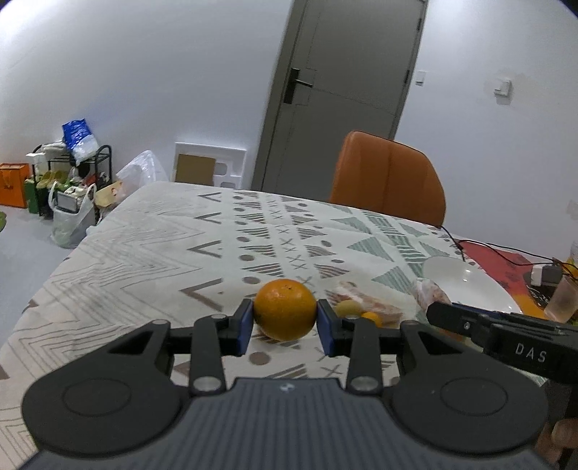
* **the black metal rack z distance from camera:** 142.1 cm
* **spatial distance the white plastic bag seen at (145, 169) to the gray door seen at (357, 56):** 149.0 cm
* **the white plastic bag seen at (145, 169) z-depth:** 137.7 cm
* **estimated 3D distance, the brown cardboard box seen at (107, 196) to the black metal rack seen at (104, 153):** 32.3 cm
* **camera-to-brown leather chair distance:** 80.2 cm
